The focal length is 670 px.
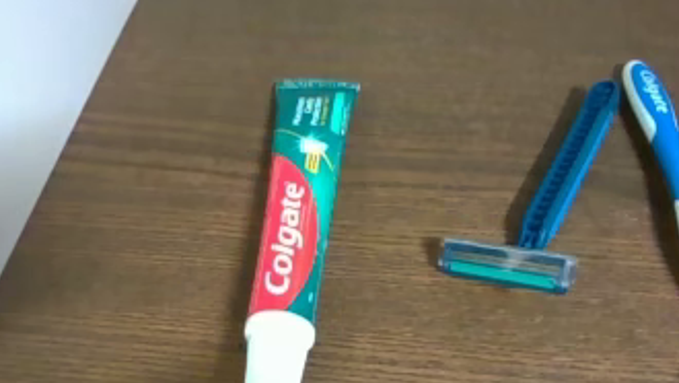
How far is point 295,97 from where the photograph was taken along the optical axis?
26.8 centimetres

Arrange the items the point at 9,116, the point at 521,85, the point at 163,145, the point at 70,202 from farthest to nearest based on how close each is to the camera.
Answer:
the point at 521,85
the point at 163,145
the point at 70,202
the point at 9,116

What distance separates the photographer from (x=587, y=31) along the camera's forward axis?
0.328m

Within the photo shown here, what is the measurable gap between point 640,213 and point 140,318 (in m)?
0.183

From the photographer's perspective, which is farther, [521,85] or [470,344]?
[521,85]

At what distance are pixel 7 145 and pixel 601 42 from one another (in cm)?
25.6

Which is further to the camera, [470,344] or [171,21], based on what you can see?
[171,21]

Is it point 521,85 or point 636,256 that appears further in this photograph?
point 521,85

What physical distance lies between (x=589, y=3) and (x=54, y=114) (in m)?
0.251

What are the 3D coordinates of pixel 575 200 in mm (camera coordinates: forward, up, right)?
(262, -4, 85)

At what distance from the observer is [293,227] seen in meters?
0.219

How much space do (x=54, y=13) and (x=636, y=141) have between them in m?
0.229

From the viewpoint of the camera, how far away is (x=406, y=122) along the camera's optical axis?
282mm

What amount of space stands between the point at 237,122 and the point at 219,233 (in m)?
0.057

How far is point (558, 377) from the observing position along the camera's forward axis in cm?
21.4

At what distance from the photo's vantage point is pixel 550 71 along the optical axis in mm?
309

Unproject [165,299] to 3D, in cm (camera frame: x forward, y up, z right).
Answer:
(21.9, -3.6, -5.9)

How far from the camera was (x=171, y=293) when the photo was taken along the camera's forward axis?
0.221m

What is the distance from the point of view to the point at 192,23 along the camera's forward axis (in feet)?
1.029

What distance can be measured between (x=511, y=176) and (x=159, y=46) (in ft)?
0.533

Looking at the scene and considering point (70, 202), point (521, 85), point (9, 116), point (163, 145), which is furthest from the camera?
point (521, 85)

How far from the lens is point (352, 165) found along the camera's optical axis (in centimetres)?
26.5

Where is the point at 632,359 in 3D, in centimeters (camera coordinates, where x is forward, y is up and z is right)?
(22.1, -5.3, 9.1)
